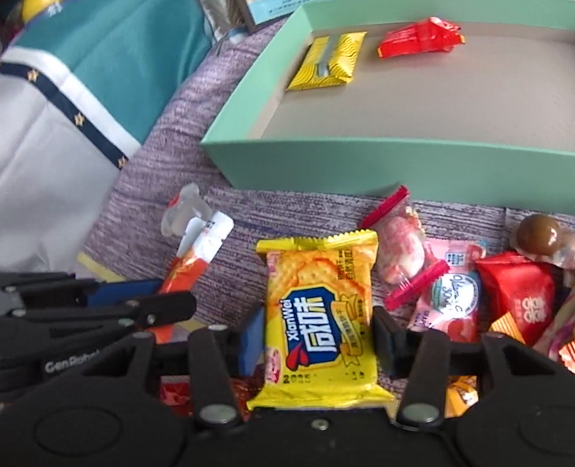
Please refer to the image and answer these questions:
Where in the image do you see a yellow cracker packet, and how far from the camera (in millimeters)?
(321,308), 138 millimeters

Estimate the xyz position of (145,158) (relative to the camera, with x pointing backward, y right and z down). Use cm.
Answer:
(-37.4, -16.7, -8.6)

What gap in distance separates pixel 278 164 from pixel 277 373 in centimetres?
15.4

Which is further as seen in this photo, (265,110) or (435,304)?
(265,110)

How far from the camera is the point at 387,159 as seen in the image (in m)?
0.195

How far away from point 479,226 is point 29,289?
0.279 m

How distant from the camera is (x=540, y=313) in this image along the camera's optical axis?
0.138 m

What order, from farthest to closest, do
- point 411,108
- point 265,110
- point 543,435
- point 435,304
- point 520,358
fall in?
point 265,110 > point 411,108 > point 435,304 > point 520,358 > point 543,435

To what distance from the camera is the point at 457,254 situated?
0.607 feet

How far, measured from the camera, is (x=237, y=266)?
0.251 metres

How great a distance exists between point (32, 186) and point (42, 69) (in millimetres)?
142

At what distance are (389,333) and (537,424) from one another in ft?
0.212

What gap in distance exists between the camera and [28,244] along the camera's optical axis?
0.336 meters

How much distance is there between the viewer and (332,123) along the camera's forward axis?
0.288 m

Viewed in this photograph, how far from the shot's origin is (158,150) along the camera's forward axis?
14.53 inches

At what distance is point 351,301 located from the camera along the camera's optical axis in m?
0.138

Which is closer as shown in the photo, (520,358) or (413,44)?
(520,358)

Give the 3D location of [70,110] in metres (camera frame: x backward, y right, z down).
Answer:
(-0.346, -0.272, -0.149)
